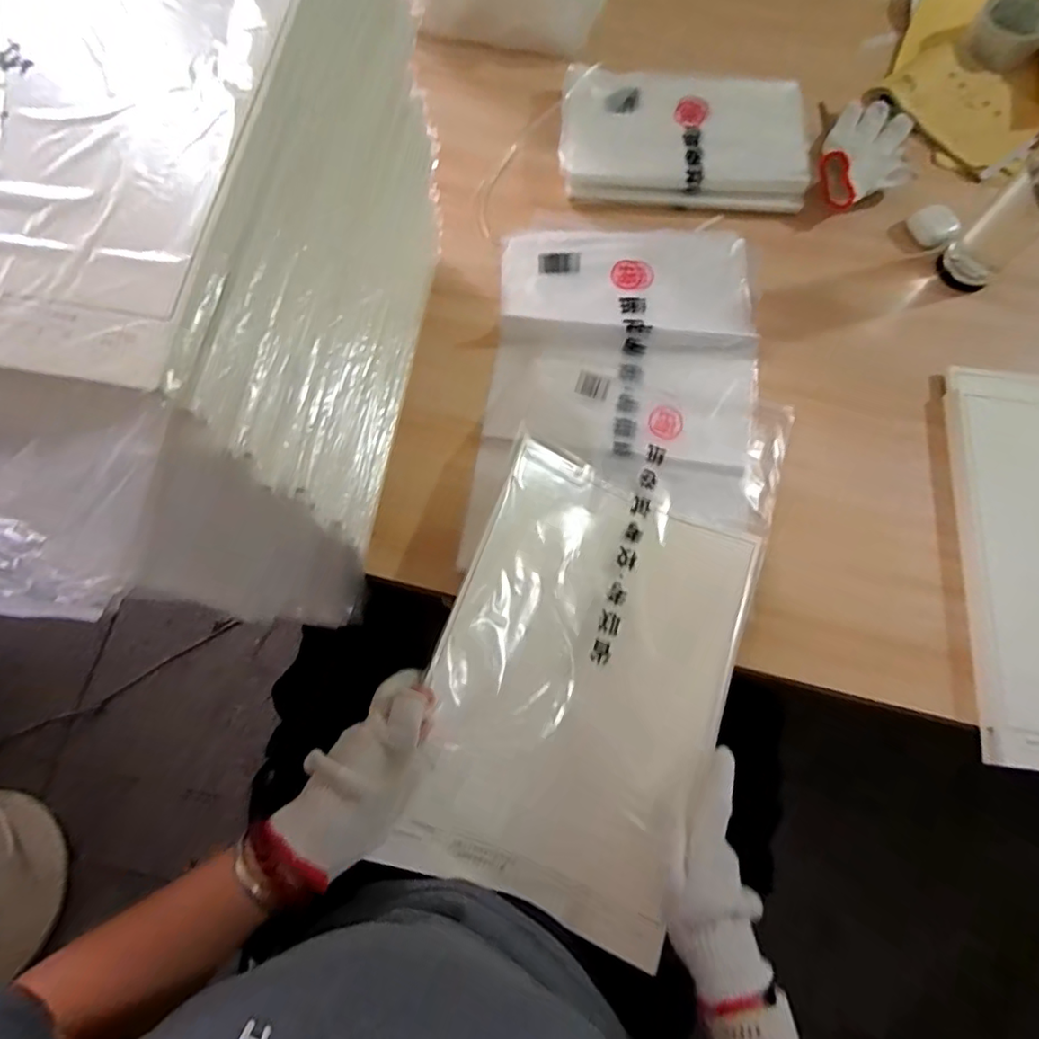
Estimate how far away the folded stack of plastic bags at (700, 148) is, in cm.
70.7
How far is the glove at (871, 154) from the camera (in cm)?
69.2
